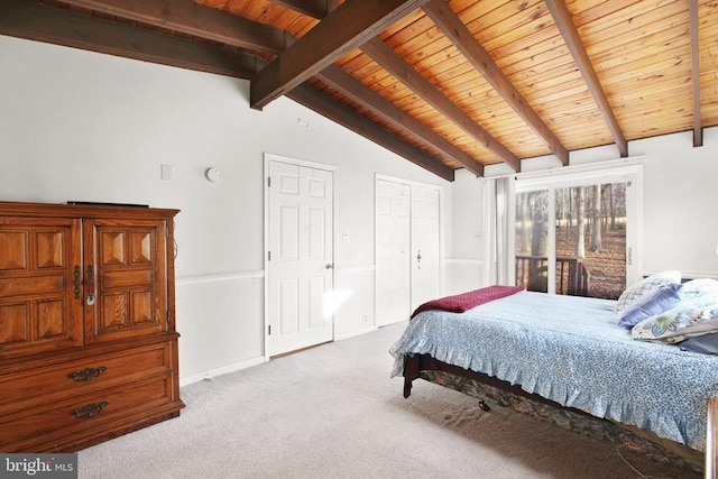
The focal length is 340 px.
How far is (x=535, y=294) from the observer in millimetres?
3357

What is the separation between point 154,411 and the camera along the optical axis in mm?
2330

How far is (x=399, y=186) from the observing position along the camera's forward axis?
4.94 meters

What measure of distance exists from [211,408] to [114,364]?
0.74 metres

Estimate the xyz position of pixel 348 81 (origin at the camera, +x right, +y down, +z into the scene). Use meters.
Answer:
(-0.11, -1.58, 3.41)

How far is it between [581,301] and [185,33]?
408cm

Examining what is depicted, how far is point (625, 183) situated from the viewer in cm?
425

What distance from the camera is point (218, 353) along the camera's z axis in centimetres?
316

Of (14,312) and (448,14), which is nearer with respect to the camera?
(14,312)

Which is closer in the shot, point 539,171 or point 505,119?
point 505,119

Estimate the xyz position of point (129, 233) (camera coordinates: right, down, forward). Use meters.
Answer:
(-1.52, -0.04, 2.27)

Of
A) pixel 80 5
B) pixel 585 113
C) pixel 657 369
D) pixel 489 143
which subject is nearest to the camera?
pixel 657 369

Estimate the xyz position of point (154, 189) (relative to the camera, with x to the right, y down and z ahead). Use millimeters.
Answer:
(-1685, -415, 2805)

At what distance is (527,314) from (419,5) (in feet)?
7.22

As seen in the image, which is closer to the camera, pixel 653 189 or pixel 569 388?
pixel 569 388

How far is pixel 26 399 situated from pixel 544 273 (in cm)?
553

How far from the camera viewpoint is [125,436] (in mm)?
2184

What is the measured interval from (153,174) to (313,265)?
181cm

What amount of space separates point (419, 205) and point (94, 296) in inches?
163

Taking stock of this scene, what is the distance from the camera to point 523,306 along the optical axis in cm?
280

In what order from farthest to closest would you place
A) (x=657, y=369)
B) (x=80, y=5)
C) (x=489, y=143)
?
(x=489, y=143)
(x=80, y=5)
(x=657, y=369)

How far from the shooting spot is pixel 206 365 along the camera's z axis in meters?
3.08

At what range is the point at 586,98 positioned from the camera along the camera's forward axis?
3.42 meters
